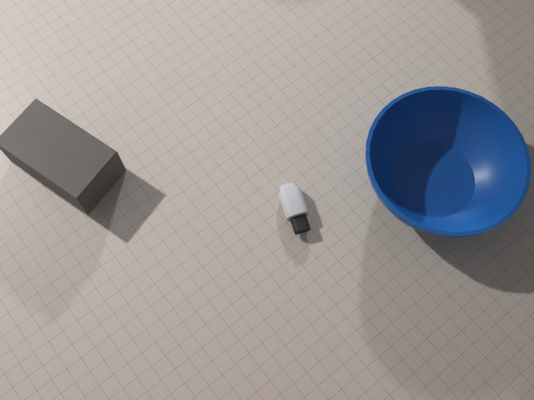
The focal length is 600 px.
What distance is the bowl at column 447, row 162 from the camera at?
About 47.4 cm.
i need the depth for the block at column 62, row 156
About 43.7 cm.
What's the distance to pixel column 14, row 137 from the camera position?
About 44.2 cm.
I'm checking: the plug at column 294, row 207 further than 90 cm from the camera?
Nope.
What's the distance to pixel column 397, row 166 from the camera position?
About 47.1 cm.
